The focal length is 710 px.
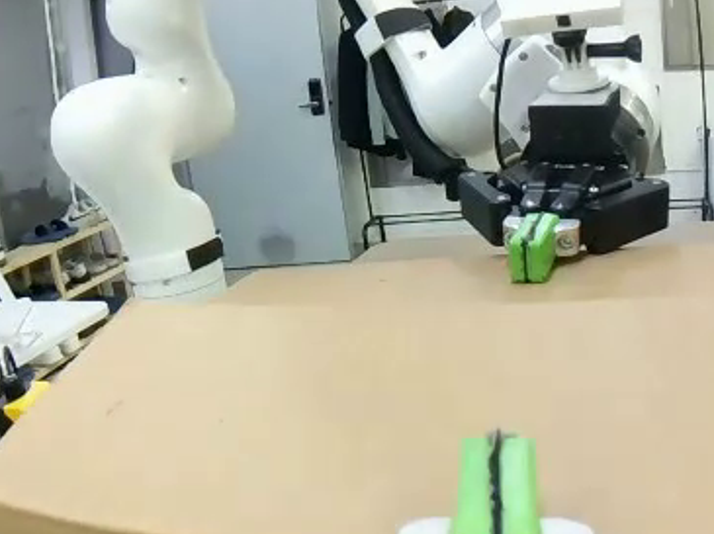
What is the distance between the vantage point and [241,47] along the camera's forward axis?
3.921 meters

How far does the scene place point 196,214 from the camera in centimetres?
76.1

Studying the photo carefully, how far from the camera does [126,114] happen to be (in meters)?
0.656

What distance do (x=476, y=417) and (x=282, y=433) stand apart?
0.055 m

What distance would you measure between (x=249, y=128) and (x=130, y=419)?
3963mm

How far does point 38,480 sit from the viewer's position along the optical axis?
0.635ft

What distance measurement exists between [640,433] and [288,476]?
0.295 feet

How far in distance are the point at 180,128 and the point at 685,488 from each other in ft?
2.276

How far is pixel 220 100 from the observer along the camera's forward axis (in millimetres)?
805

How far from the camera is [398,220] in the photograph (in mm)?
4295

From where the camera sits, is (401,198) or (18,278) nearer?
(18,278)

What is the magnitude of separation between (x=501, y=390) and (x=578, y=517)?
0.058m

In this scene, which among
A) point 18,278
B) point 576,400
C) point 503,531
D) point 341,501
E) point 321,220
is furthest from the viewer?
point 321,220

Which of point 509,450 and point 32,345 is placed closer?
point 509,450

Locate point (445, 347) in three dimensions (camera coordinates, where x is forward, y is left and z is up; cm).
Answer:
(22.5, -2.8, -2.6)

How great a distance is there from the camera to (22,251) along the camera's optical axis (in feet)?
9.281

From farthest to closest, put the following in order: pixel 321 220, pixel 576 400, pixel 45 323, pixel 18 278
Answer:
pixel 321 220 → pixel 18 278 → pixel 45 323 → pixel 576 400

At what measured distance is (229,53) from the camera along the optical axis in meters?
3.954

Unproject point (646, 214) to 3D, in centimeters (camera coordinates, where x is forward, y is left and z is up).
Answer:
(36.2, -15.9, 3.0)

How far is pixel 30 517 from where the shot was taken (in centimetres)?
18.4

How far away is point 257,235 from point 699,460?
4.153 meters

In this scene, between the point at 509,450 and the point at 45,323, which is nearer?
the point at 509,450

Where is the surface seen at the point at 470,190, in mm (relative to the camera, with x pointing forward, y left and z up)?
(402, -66, 45)
